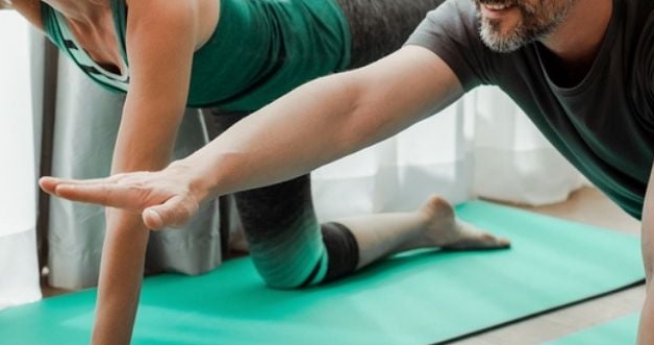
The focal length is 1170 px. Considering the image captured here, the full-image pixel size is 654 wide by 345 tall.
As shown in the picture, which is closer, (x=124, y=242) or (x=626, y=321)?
(x=124, y=242)

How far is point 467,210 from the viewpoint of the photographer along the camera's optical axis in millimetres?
3424

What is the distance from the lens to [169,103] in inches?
75.8

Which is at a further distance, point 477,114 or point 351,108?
point 477,114

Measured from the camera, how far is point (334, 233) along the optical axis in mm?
2688

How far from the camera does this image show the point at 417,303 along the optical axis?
2.54 m

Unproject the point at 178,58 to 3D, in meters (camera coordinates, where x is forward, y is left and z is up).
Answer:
(1.94, 0.25, 0.19)

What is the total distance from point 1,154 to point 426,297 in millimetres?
978

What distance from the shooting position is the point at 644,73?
5.21 ft

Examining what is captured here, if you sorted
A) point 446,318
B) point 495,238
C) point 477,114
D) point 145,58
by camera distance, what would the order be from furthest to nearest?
point 477,114, point 495,238, point 446,318, point 145,58

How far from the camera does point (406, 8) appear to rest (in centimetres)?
252

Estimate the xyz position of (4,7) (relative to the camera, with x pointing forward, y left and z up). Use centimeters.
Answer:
(215, 61, 31)

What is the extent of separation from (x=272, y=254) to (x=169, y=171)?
4.03 feet

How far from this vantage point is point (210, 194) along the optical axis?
4.35ft

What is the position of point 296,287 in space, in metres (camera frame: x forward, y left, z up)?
(2.63, 0.07, -0.26)

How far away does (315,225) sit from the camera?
2540 mm

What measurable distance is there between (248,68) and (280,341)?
54 cm

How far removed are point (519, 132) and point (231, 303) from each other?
142 centimetres

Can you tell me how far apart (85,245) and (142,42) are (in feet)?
2.75

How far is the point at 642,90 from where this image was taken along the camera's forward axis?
1.61 metres

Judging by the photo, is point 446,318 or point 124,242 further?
point 446,318

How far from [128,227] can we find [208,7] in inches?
17.2

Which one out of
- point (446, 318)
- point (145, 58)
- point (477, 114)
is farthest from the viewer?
point (477, 114)
